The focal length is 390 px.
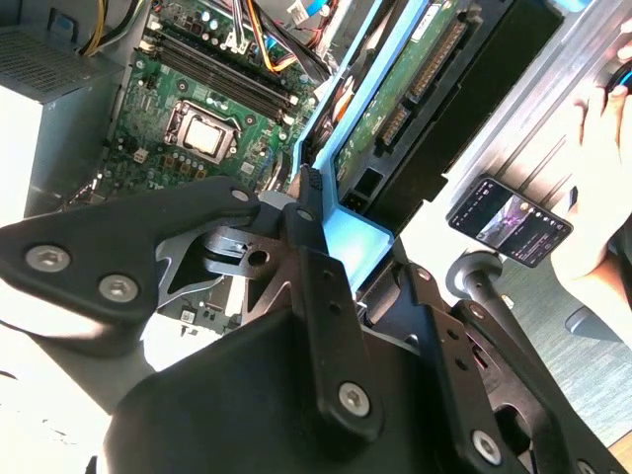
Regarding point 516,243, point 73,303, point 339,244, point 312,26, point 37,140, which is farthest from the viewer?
point 516,243

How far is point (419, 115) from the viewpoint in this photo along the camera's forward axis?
0.362 ft

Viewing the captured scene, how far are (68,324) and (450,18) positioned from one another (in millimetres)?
112

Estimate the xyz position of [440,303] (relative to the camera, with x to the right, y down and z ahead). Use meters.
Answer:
(0.037, 0.020, 0.113)

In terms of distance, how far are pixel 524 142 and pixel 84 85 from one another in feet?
1.498

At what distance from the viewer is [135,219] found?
0.269ft

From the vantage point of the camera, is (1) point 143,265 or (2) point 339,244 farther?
(2) point 339,244

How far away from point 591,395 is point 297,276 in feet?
8.544

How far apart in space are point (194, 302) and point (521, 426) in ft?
1.111

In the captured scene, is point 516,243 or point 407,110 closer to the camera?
point 407,110

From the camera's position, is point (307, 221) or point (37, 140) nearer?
point (307, 221)

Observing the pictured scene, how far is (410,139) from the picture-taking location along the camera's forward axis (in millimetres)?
115

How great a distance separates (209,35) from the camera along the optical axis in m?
0.370

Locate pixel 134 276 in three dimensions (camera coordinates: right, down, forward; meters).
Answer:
(-0.032, 0.008, 0.070)

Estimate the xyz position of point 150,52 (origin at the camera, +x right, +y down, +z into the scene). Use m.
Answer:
(-0.155, -0.172, 0.367)

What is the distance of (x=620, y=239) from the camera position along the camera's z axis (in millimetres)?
556

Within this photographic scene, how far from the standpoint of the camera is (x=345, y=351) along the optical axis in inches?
2.82

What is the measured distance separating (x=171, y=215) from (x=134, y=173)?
399mm

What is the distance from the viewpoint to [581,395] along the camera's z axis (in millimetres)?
2060

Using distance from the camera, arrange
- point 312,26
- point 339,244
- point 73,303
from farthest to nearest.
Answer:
point 312,26
point 339,244
point 73,303

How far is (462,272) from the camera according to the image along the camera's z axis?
544mm

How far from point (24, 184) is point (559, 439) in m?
0.358

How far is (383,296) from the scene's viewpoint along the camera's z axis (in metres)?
0.124
